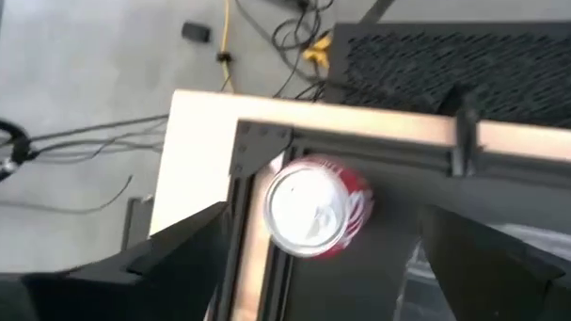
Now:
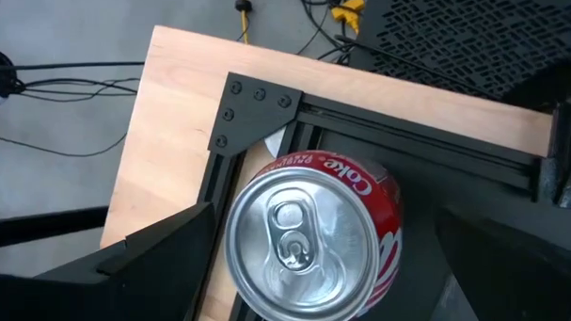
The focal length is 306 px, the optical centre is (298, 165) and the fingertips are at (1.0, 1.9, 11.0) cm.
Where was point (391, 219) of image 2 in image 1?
[355, 185]
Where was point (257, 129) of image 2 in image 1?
[263, 156]
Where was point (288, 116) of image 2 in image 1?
[284, 143]
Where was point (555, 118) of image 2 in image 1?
[456, 120]
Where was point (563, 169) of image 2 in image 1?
[464, 153]
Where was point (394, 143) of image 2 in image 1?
[360, 151]
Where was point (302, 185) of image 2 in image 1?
[303, 173]
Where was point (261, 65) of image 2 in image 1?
[262, 111]
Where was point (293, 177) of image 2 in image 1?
[297, 170]
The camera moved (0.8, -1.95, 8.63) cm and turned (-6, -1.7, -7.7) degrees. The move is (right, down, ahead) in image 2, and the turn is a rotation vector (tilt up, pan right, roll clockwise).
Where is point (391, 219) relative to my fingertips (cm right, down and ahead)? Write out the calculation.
Match in image 1: (355, 185)
Lens distortion: small
Corrected for the turn = (355, 185) rotated by (6, 1.7, 7.7) degrees = (363, 161)
Shift in y = 161 - 219 = -58 px
Pixels from centre = 161 - 165 = -4 px
Depth = (focal length * move down - pixels from centre * move ahead) / shift = (306 * (-1.95) - (-4) * 8.63) / (-58) = (-596.7 - (-34.52)) / (-58) = -562.18 / (-58) = 9.7 cm
Right of the camera = (x - centre x) * depth / focal length = (391 - 298) * 9.7 / 306 = 2.9 cm
Down from the camera = (y - centre y) * depth / focal length = (219 - 165) * 9.7 / 306 = 1.7 cm
Offset = (right, down, depth) - fingertips = (2.9, 1.7, 9.7) - (1.0, 1.9, 11.0) = (1.9, -0.2, -1.3) cm
Would closing now pinch that exact spot? yes
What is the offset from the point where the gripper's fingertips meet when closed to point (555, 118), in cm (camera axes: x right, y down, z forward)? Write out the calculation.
Match in image 1: (456, 120)
Lens distortion: small
Corrected for the turn = (456, 120) rotated by (6, 1.7, 7.7) degrees = (478, 109)
Shift in x = 478 - 555 = -77 px
Pixels from centre = 478 - 298 = 180 px
Depth = (focal length * move right - pixels from centre * move ahead) / shift = (306 * 0.8 - 180 * 8.63) / (-77) = (244.8 - 1553.4) / (-77) = -1308.6 / (-77) = 17.0 cm
Right of the camera ~ 14.5 cm
Down from the camera ~ -2.7 cm
Offset = (right, down, depth) - fingertips = (14.5, -2.7, 17.0) - (1.0, 1.9, 11.0) = (13.5, -4.6, 6.0) cm
Would closing now pinch that exact spot? no
